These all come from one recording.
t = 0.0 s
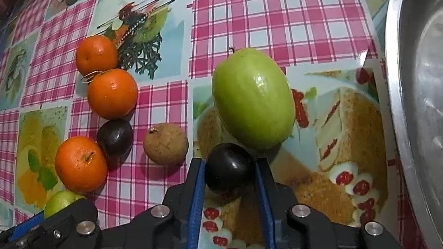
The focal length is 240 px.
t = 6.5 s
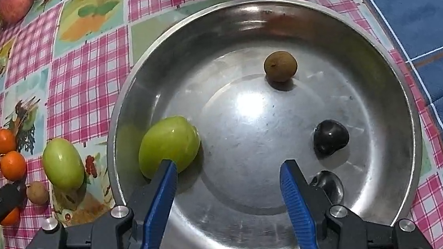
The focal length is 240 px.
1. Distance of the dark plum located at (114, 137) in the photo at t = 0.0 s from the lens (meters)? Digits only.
0.142
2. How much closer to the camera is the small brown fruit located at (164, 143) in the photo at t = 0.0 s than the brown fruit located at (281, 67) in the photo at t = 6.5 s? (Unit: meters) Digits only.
0.054
